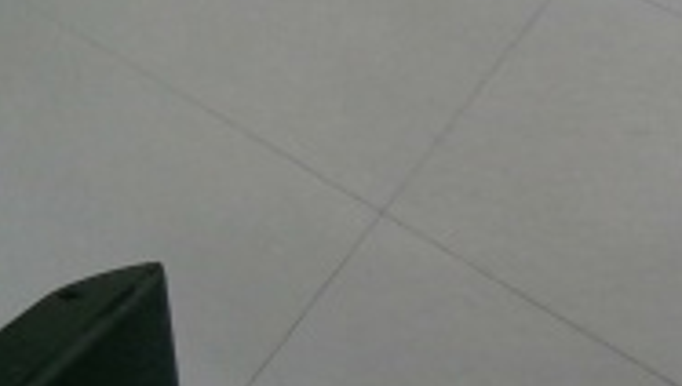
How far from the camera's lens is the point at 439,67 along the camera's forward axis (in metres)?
0.210

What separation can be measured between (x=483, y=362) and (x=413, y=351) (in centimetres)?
1.6

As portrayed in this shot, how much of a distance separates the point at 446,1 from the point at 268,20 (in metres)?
0.049

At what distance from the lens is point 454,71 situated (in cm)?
20.9

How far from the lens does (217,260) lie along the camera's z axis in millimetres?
193

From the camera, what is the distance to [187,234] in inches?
7.75

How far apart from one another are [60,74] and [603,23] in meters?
0.144

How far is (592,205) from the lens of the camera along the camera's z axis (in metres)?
0.185

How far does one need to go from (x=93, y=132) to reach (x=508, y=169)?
0.105 meters

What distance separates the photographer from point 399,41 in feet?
0.708

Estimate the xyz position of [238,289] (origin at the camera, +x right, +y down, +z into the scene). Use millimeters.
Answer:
(-23, 23, 188)

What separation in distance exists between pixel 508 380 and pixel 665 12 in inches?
4.42

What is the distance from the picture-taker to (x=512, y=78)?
0.206m

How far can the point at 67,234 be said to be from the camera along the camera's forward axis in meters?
0.202

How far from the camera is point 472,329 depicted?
0.175 metres

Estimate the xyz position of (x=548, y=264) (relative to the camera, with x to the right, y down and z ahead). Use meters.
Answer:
(0.049, 0.017, 0.180)

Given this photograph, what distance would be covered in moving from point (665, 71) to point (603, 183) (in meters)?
0.039

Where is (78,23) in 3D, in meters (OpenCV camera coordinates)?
(-0.069, -0.045, 0.233)
